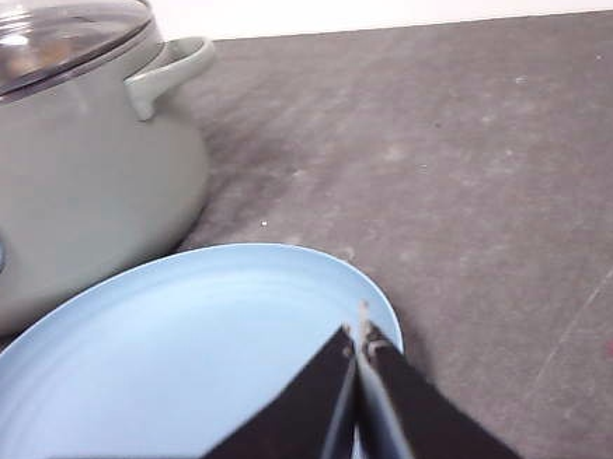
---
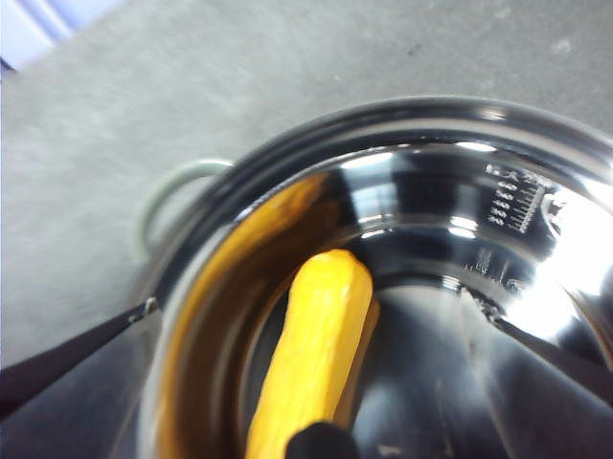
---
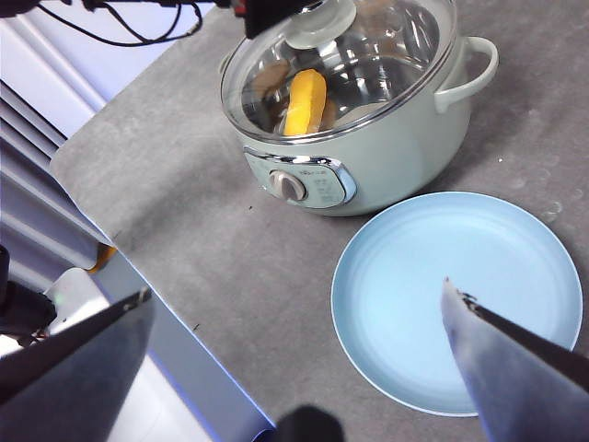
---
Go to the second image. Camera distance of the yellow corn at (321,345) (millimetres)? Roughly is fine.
I'd say 210 mm.
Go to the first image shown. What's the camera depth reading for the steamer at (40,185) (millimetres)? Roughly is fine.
327 mm, roughly.
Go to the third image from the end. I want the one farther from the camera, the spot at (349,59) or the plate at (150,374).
The spot at (349,59) lies farther out.
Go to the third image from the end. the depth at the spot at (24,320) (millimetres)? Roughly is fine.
Roughly 355 mm from the viewpoint.
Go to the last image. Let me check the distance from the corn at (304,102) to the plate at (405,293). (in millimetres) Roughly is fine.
They're about 238 mm apart.
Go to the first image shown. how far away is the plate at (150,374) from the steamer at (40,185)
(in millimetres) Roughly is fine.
They're about 109 mm apart.
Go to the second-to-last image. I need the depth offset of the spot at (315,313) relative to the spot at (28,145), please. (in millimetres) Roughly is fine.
Roughly -234 mm.
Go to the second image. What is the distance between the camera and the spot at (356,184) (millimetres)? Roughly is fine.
Close to 221 mm.
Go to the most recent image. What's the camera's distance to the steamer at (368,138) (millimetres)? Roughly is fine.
I'd say 350 mm.
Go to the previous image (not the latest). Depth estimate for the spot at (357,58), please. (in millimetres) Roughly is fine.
That's 408 mm.
